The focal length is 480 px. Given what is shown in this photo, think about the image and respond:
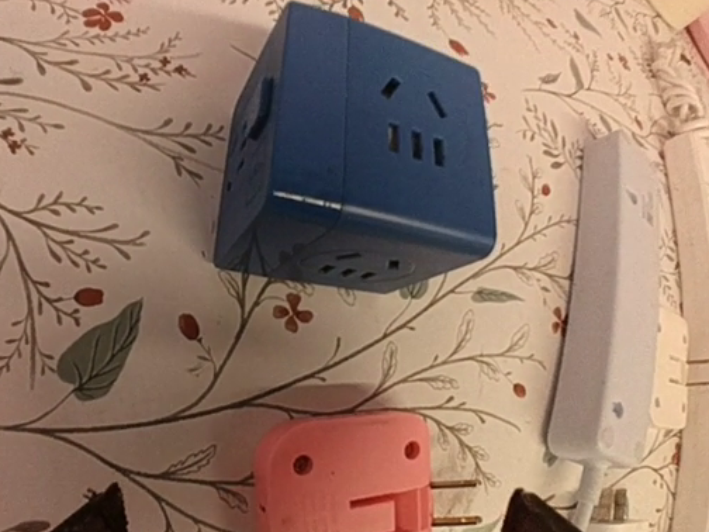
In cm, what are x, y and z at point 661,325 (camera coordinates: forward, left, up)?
(22.5, -16.9, -3.1)

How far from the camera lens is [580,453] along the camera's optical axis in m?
0.17

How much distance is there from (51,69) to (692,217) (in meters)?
0.36

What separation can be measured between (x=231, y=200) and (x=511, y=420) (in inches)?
5.38

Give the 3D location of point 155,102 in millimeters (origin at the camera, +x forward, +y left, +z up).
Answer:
(144, 65, 55)

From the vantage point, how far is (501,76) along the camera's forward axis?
23.0cm

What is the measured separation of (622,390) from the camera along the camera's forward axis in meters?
0.17

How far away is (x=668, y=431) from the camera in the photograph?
23.9cm

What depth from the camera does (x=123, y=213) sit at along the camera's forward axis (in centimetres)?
13.2

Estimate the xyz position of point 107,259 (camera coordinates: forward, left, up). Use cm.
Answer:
(12.7, 7.2, 0.2)

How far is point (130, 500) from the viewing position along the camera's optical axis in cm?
11.3

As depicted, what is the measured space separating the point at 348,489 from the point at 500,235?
0.12 metres

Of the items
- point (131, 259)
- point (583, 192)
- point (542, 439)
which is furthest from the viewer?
point (583, 192)

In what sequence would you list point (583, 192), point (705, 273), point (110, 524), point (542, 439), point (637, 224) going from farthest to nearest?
point (705, 273) → point (583, 192) → point (637, 224) → point (542, 439) → point (110, 524)

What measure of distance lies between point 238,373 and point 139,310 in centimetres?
3.5

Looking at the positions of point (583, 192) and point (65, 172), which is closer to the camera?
point (65, 172)

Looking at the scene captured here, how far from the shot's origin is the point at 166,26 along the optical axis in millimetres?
152

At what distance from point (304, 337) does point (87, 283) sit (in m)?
0.07

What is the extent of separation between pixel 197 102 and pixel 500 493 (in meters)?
0.18

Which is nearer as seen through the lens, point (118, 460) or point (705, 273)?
point (118, 460)

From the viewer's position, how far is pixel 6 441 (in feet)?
0.33

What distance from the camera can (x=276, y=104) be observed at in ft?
0.32

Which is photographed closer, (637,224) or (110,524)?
(110,524)
